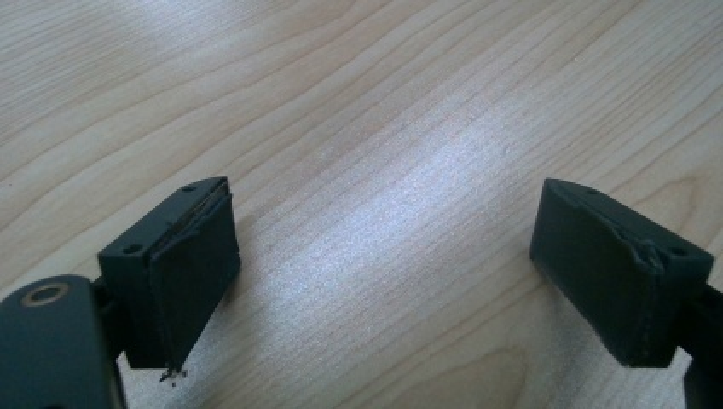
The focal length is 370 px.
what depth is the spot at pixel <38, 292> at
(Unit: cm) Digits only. 6.1
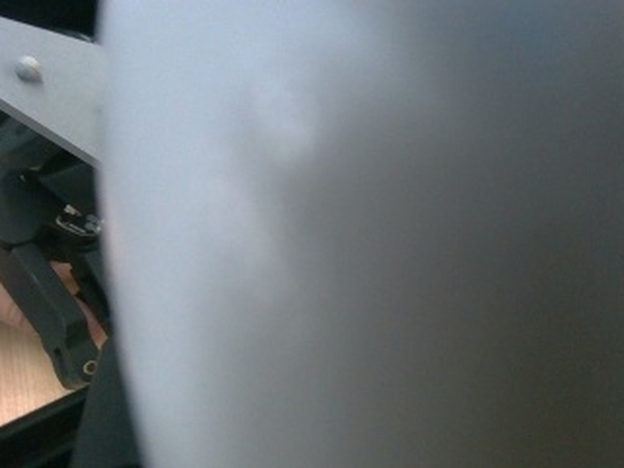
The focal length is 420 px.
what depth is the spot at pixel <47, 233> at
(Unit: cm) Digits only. 16.1
